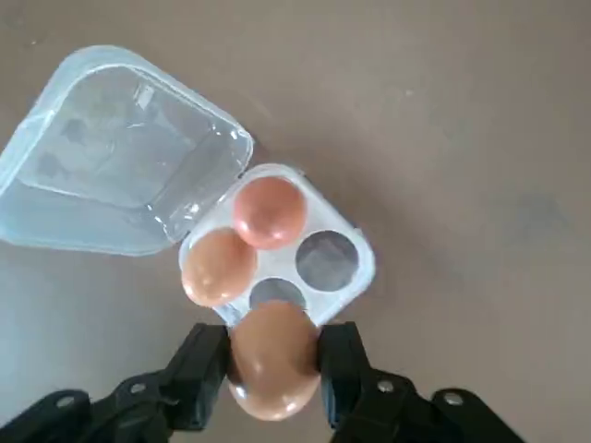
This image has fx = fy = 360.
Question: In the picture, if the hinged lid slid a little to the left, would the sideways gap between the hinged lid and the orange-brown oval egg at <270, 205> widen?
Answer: Yes

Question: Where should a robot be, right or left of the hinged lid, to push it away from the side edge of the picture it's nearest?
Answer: Left

